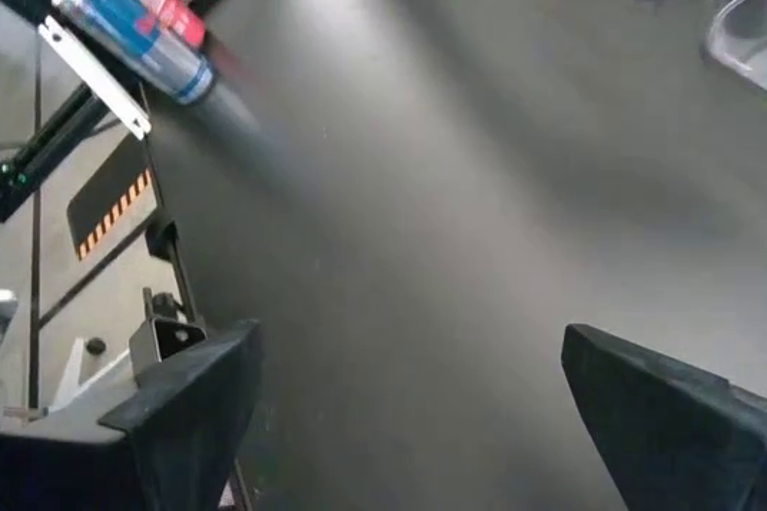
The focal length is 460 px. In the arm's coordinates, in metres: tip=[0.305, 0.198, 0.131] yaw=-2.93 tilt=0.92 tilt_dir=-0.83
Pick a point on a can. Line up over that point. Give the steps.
Can: pixel (163, 47)
Spot straight below the gripper: (551, 391)
Error right in the image ≈ -0.287 m
Error up in the image ≈ 0.324 m
Image right, in the arm's axes = (cos(yaw), sin(yaw)) = (cos(-2.93), sin(-2.93)) = (-0.978, -0.210)
Image up, in the arm's axes = (-sin(yaw), cos(yaw)) = (0.210, -0.978)
Move = error right × image right + error up × image up = -0.287 × (-0.978, -0.210) + 0.324 × (0.210, -0.978) = (0.349, -0.257) m
Goal = tip + move = (0.305, 0.198) + (0.349, -0.257) = (0.654, -0.059) m
Distance to move = √(0.349² + (-0.257)²) = 0.433 m
Lined up before the move (within 0.02 m)? 0.433 ≥ 0.02, so no
